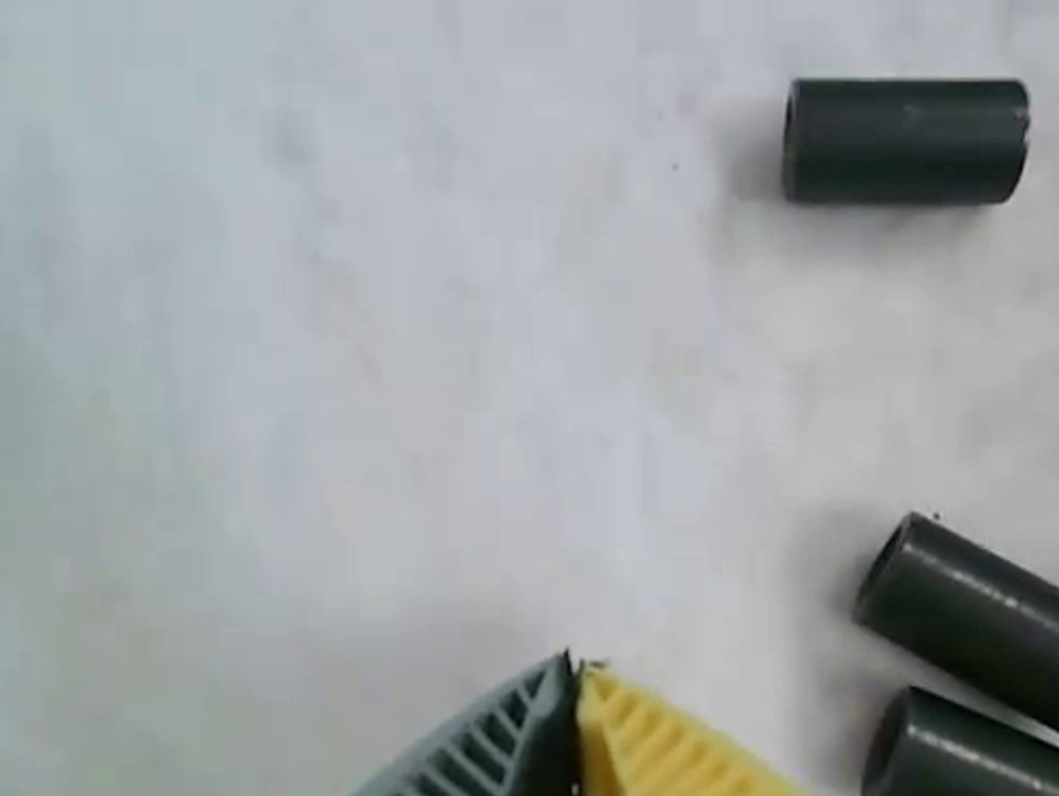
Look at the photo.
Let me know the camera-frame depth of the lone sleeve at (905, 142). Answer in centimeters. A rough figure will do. about 15 centimeters
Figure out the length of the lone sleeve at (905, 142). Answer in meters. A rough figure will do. about 0.04 meters
